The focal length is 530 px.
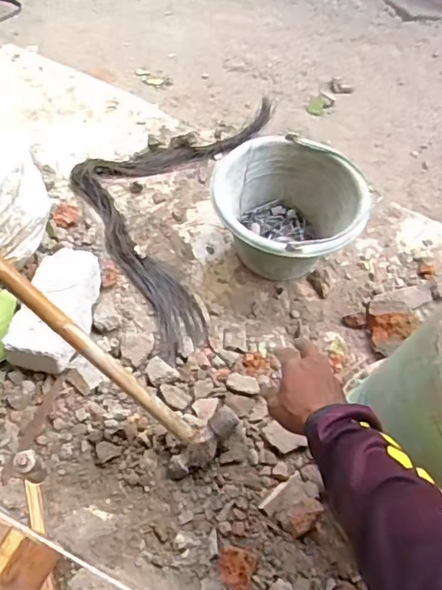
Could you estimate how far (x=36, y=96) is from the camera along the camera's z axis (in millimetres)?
1192

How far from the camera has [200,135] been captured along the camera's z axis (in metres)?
1.185

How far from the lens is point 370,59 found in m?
1.643

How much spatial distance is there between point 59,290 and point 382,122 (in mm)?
1117

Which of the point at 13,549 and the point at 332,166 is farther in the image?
the point at 332,166

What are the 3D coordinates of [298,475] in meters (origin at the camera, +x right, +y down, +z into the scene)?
(0.116, 0.272, 0.802)

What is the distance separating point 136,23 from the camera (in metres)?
1.689

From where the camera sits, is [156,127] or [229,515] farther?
[156,127]

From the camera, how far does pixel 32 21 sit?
166.0 centimetres

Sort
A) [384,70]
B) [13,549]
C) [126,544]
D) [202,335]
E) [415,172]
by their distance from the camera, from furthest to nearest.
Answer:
[384,70], [415,172], [202,335], [126,544], [13,549]

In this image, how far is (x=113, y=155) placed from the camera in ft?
3.788

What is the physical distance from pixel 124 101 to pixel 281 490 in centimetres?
93.7

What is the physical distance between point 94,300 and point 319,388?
466 mm

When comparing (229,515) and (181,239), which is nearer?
(229,515)

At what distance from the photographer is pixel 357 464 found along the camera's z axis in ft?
1.575

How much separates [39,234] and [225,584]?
624 millimetres

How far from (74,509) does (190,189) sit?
64.2 cm

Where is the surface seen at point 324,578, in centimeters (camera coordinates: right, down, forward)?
(14.4, 39.3, 74.0)

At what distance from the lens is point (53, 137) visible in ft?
3.748

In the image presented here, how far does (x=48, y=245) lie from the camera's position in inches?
38.29

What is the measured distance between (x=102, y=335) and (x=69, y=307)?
0.075 m

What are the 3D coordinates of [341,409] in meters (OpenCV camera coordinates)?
(0.123, 0.117, 0.543)

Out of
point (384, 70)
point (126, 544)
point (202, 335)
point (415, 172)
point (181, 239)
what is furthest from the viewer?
point (384, 70)
